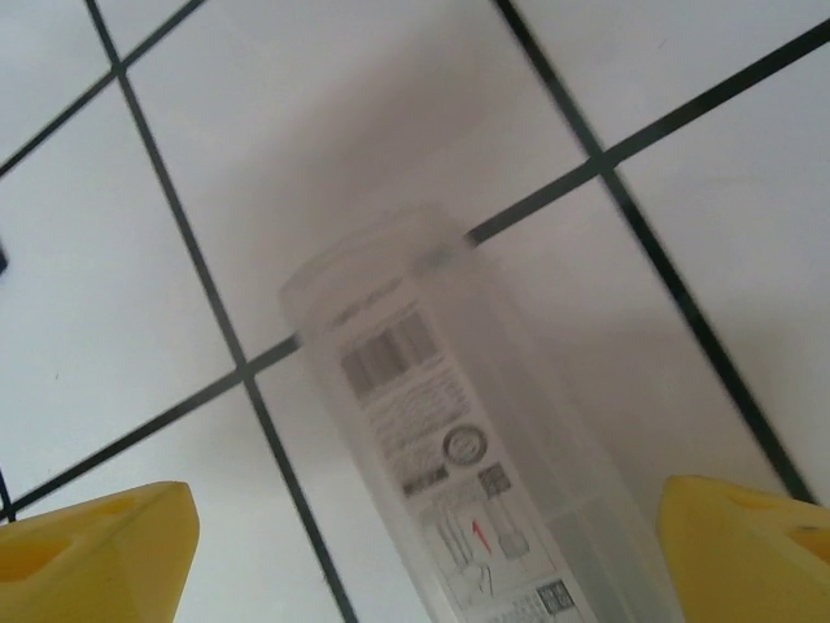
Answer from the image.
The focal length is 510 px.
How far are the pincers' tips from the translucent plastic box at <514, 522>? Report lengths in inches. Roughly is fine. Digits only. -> 1
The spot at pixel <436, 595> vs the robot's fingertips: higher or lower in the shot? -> lower
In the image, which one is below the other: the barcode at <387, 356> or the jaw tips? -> the jaw tips
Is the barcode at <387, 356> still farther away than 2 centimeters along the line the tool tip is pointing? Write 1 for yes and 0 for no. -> 1
